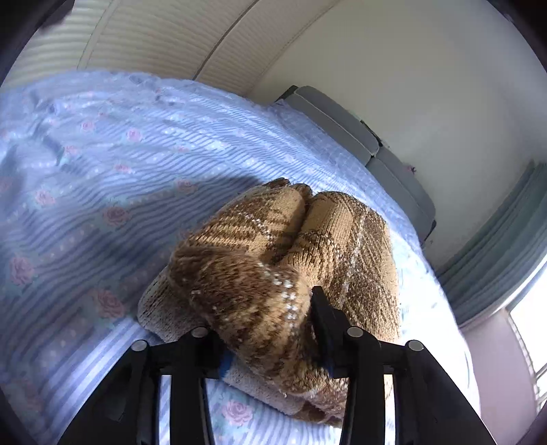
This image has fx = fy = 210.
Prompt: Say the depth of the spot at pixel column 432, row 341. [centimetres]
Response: 30.7 cm.

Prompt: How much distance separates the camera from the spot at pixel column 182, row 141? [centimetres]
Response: 22.2 cm.

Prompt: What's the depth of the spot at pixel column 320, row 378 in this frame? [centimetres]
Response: 7.4 cm.

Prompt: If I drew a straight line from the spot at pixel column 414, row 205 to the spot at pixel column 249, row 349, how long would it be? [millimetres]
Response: 2019 mm.

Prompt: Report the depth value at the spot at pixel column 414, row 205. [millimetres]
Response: 1606 mm.

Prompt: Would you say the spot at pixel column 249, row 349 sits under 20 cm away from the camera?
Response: Yes.

